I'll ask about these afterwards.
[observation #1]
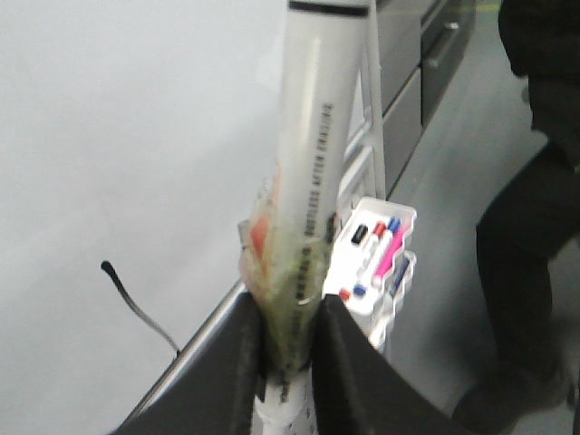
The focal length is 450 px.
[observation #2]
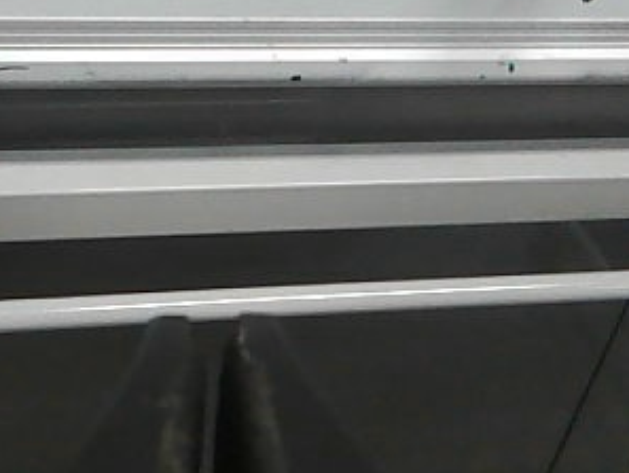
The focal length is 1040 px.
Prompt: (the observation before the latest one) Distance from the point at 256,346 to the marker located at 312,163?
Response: 3.8 centimetres

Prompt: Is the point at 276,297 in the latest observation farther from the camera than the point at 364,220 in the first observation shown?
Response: No

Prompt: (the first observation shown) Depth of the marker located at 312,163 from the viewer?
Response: 8.8 centimetres

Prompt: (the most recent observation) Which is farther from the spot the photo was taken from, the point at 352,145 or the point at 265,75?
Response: The point at 352,145

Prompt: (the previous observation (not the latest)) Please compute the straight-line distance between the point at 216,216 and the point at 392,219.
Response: 35.9 centimetres

